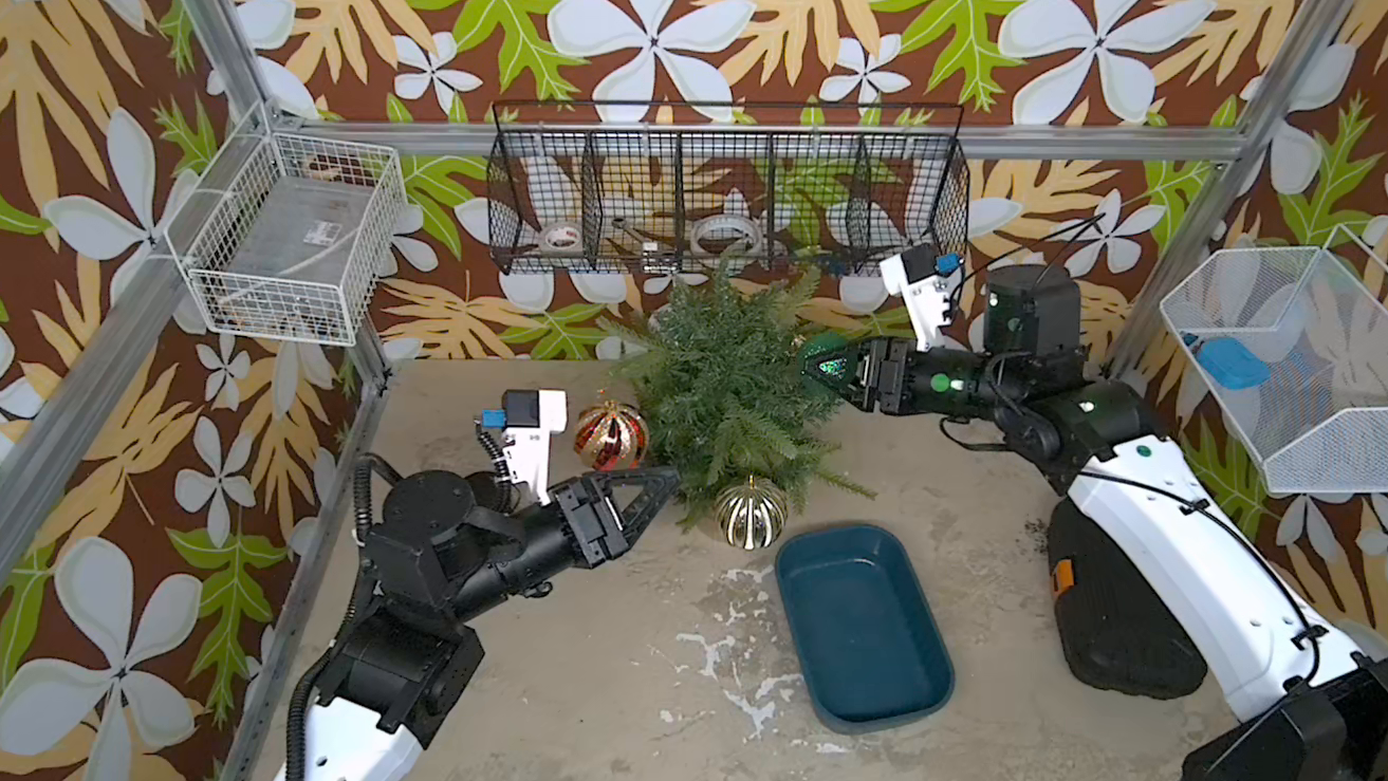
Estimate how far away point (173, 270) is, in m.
0.75
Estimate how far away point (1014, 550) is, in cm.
102.7
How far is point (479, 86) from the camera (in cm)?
91.5
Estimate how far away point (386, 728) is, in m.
0.48
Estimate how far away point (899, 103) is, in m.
0.93
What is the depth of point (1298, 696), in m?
0.43
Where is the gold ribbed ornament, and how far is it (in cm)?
(751, 516), 75.4 cm
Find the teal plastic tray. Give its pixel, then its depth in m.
(872, 651), 0.921 m
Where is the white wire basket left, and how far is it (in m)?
(281, 230), 0.876 m
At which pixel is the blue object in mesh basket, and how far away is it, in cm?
(1235, 364), 87.7 cm
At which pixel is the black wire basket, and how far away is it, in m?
(684, 186), 0.990 m
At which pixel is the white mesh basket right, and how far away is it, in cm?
(1334, 386), 83.1 cm
